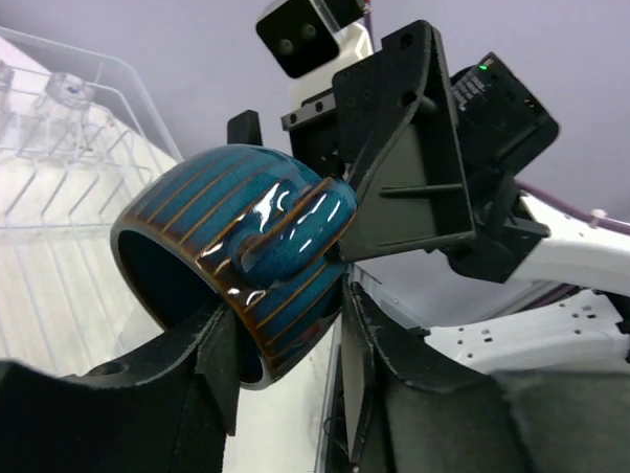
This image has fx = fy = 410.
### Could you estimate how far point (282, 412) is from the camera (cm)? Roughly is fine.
48

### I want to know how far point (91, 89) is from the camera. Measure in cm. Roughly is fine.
50

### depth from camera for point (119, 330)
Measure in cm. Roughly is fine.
42

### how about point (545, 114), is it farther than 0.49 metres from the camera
No

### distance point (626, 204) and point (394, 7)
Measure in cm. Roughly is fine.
47

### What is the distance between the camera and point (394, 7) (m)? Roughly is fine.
0.53

